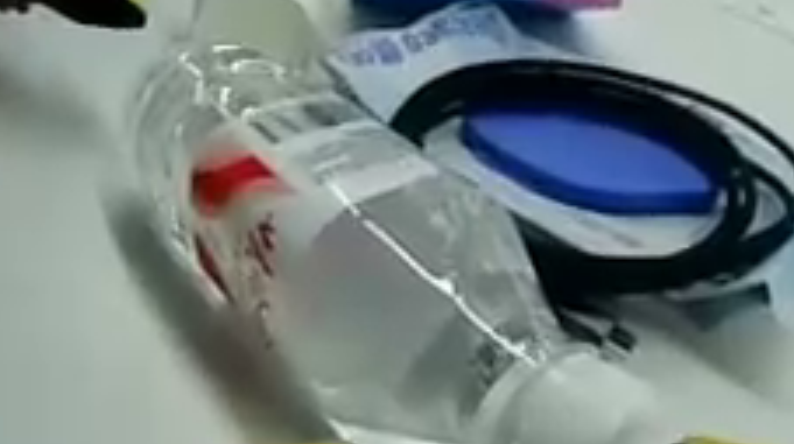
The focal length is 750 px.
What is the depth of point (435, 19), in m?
0.338
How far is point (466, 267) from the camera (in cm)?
14.6
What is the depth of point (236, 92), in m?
0.184
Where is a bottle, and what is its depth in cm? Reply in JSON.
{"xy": [372, 263], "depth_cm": 14.2}
